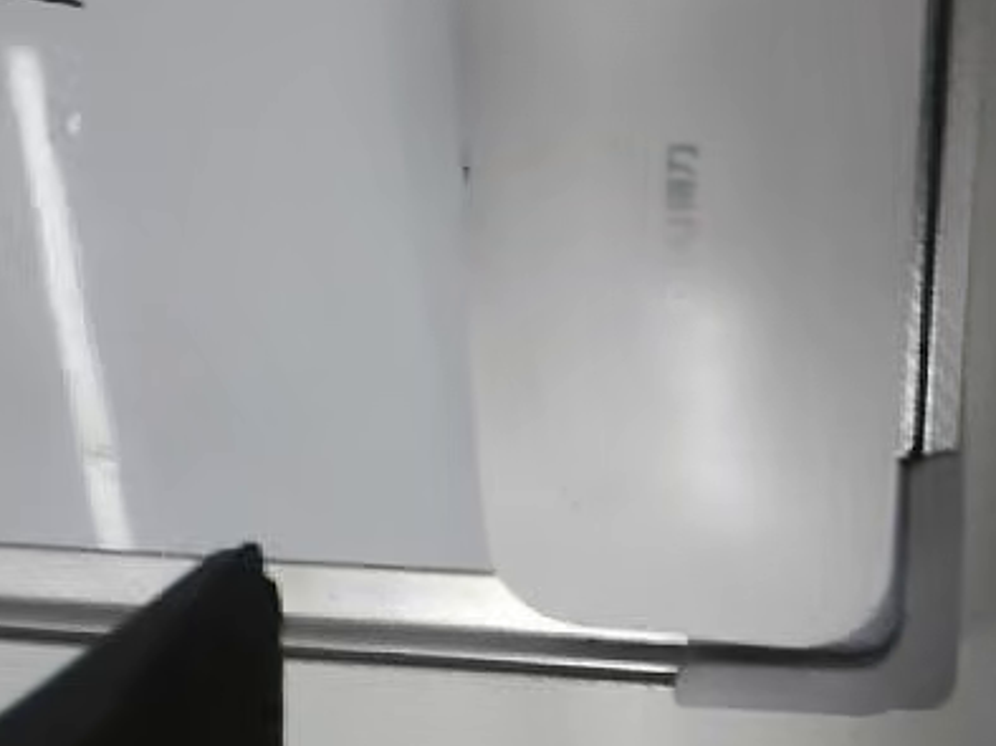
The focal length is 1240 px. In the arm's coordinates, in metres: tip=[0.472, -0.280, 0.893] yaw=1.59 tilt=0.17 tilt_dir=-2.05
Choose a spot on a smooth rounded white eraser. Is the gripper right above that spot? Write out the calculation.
Smooth rounded white eraser: pixel (686, 233)
Where the gripper would land: (695, 401)
Gap right in the image ≈ -0.002 m
Gap up in the image ≈ 0.024 m
Image right, in the arm's axes = (cos(yaw), sin(yaw)) = (cos(1.59), sin(1.59)) = (-0.019, 1.000)
Image up, in the arm's axes = (-sin(yaw), cos(yaw)) = (-1.000, -0.019)
Move = gap right · image right + gap up · image up = -0.002 · (-0.019, 1.000) + 0.024 · (-1.000, -0.019) = (-0.024, -0.002) m
New position = tip + move = (0.472, -0.280) + (-0.024, -0.002) = (0.448, -0.282) m
Length of the move = √((-0.024)² + (-0.002)²) = 0.024 m
Lined up (within 0.02 m)? 0.024 ≥ 0.02, so no
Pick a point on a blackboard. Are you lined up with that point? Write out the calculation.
Blackboard: pixel (168, 261)
Where the gripper would land: (695, 401)
Gap right in the image ≈ -0.094 m
Gap up in the image ≈ 0.008 m
Image right, in the arm's axes = (cos(yaw), sin(yaw)) = (cos(1.59), sin(1.59)) = (-0.019, 1.000)
Image up, in the arm's axes = (-sin(yaw), cos(yaw)) = (-1.000, -0.019)
Move = gap right · image right + gap up · image up = -0.094 · (-0.019, 1.000) + 0.008 · (-1.000, -0.019) = (-0.006, -0.094) m
New position = tip + move = (0.472, -0.280) + (-0.006, -0.094) = (0.466, -0.374) m
Length of the move = √((-0.006)² + (-0.094)²) = 0.094 m
Lined up (within 0.02 m)? 0.094 ≥ 0.02, so no
